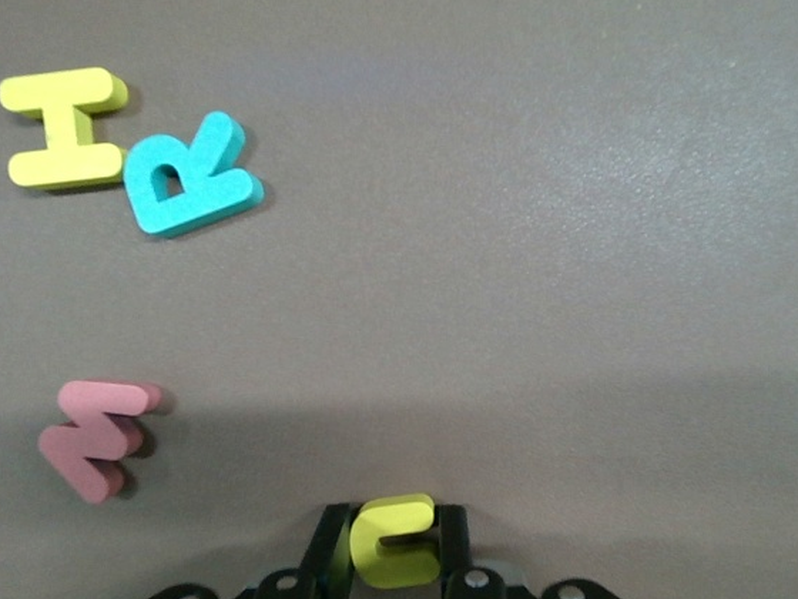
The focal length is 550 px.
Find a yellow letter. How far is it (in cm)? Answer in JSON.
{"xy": [63, 99], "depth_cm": 15.0}
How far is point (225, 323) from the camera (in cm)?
15.9
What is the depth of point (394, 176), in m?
0.155
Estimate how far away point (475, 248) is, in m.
0.155
